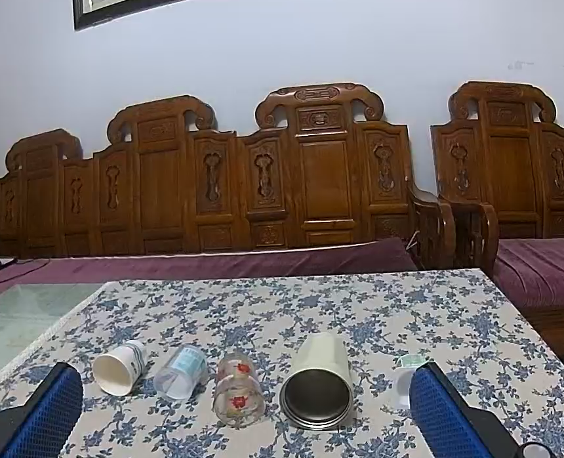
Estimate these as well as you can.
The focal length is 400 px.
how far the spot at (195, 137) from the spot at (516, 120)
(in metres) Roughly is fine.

Somewhere around 1.4m.

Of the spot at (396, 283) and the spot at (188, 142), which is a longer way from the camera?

That would be the spot at (188, 142).

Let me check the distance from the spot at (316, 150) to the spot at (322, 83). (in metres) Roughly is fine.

They're about 0.3m apart.

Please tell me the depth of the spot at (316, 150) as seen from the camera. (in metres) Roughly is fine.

1.6m.

